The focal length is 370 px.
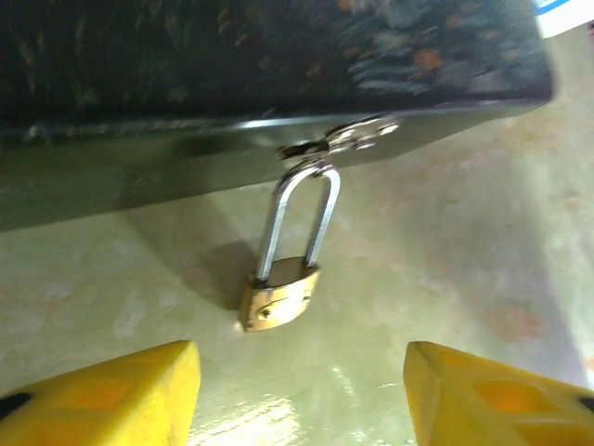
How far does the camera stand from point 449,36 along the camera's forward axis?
110mm

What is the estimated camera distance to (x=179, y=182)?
0.109 m

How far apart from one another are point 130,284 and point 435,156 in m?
0.204

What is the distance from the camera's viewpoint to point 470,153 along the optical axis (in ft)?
0.893

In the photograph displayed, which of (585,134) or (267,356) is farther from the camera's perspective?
(585,134)

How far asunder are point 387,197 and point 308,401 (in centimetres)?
11.7

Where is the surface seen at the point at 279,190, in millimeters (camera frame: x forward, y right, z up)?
(109, -5, 9)

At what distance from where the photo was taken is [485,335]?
24.6 cm

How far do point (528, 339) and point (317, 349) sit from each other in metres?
0.205

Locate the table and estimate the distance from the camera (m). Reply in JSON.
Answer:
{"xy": [445, 260], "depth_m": 0.233}

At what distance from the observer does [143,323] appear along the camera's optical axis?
128 mm

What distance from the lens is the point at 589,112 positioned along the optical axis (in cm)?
45.7

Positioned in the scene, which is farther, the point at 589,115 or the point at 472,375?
the point at 589,115

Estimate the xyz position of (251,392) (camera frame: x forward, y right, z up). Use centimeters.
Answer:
(14.6, -1.8, -6.8)

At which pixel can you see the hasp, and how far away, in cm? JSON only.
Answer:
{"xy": [348, 137], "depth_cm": 9.2}

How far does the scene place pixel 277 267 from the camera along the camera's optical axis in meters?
0.137

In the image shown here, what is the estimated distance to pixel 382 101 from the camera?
0.087m

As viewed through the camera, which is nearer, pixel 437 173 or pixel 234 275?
pixel 234 275

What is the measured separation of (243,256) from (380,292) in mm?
82

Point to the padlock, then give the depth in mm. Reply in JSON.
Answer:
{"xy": [279, 295], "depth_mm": 133}
